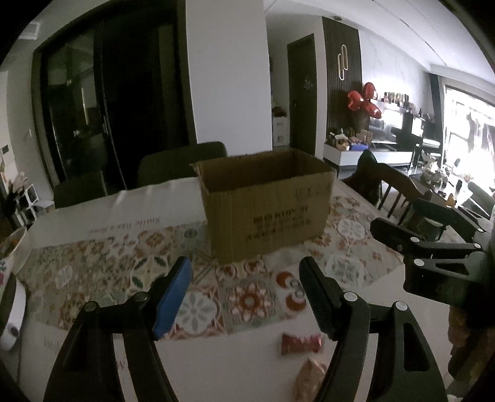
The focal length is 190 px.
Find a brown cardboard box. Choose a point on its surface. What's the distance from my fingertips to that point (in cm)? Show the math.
Where the fingertips would meet: at (244, 259), depth: about 13.1 cm
Brown cardboard box: at (265, 201), depth: about 28.5 cm
Ahead = object depth - fingertip depth = 28.5 - 13.1 = 15.4 cm
Right of the fingertips: about 3.1 cm
Down from the fingertips: about -4.8 cm
Distance = sqrt(ahead^2 + right^2 + down^2) = sqrt(15.4^2 + 3.1^2 + (-4.8)^2) = 16.4 cm
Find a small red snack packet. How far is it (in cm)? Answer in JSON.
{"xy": [293, 344], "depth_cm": 19.3}
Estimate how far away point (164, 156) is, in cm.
67.4
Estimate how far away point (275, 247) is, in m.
0.352
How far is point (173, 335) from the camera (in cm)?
22.1
